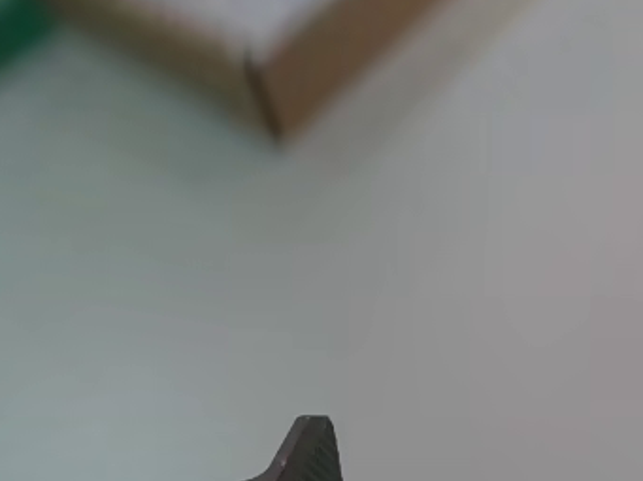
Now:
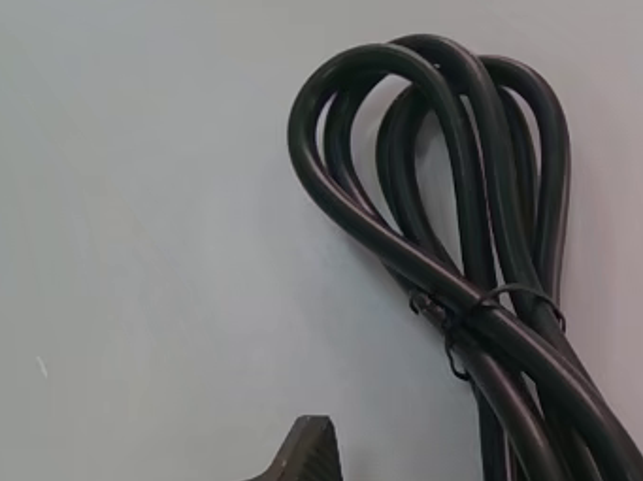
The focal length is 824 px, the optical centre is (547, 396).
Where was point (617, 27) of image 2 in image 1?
out of view
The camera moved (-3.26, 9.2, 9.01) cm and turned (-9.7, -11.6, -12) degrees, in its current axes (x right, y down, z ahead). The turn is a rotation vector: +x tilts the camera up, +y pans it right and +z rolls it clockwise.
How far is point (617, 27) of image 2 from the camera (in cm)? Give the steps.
In image 1: out of view, so can't triangulate
Depth by eye ≈ 20.4 cm
